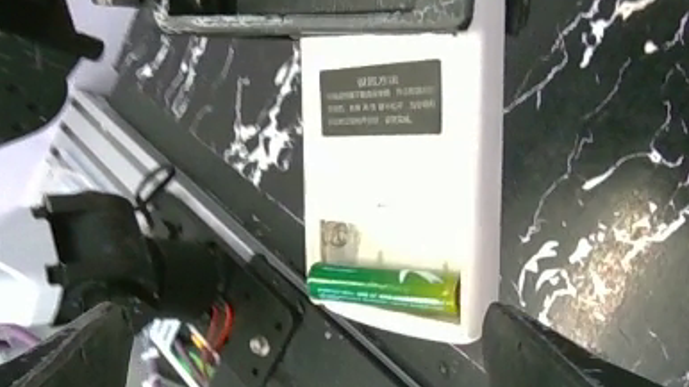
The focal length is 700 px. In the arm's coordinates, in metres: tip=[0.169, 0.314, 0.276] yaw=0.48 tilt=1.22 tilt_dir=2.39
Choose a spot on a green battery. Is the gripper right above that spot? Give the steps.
Green battery: at (382, 286)
Where the gripper would land: (407, 332)
Offset right in the picture ≈ -0.003 m
Offset up in the picture ≈ 0.012 m
Picture right, in the arm's axes = (cos(yaw), sin(yaw)) = (cos(0.48), sin(0.48)) = (0.887, 0.462)
Picture up, in the arm's axes = (-sin(yaw), cos(yaw)) = (-0.462, 0.887)
Move = offset right × picture right + offset up × picture up = -0.003 × (0.887, 0.462) + 0.012 × (-0.462, 0.887) = (-0.008, 0.009) m
Goal = tip + move = (0.169, 0.314) + (-0.008, 0.009) = (0.161, 0.323) m
Distance to move = √((-0.008)² + 0.009²) = 0.012 m
Lined up (within 0.02 m)? 0.012 < 0.02, so yes
